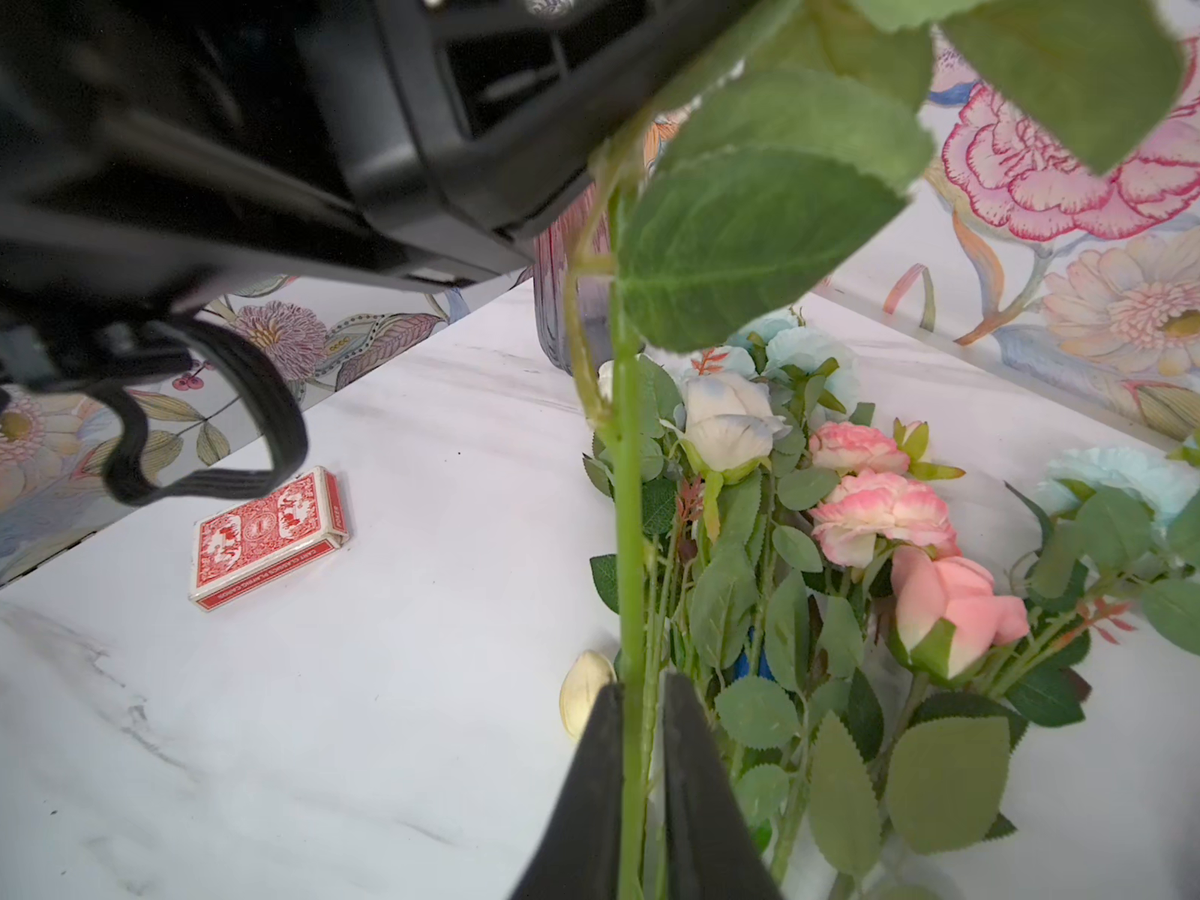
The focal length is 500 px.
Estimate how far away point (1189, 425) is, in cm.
36.7
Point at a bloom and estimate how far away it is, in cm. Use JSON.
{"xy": [1187, 301], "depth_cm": 33.6}
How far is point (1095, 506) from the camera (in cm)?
27.8
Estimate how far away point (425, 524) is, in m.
0.375
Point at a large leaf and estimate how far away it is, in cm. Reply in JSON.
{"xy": [952, 754], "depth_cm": 23.0}
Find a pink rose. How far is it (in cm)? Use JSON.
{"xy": [872, 504], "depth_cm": 26.8}
